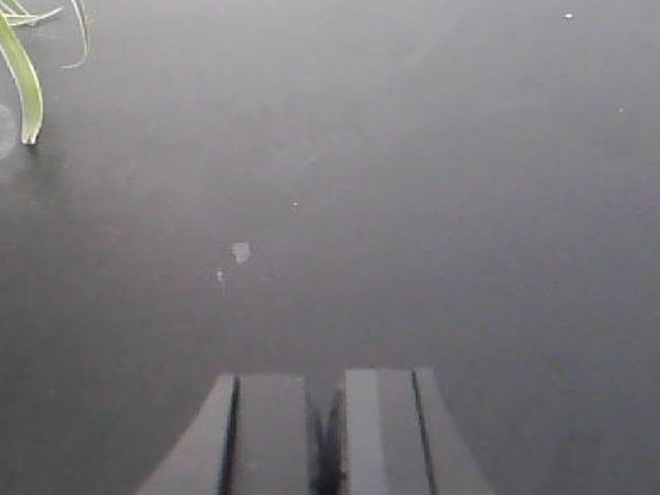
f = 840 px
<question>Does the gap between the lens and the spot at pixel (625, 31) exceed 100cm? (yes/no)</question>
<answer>No.</answer>
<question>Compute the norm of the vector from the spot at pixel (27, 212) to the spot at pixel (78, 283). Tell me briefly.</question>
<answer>Just about 7.3cm.</answer>
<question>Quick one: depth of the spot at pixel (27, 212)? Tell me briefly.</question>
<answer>Estimated at 41.2cm.</answer>
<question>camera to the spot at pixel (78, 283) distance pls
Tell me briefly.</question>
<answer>It's about 36.2cm away.</answer>
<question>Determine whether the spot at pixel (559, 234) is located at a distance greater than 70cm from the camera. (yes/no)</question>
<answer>No.</answer>
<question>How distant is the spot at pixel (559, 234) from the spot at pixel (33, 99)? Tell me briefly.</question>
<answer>I'd say 31.1cm.</answer>
